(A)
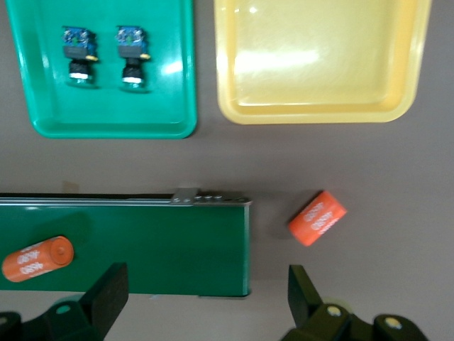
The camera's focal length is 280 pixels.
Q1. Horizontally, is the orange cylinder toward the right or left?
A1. left

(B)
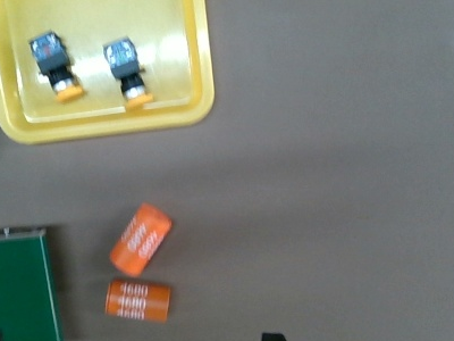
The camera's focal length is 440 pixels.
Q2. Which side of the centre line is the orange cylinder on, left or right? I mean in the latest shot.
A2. left

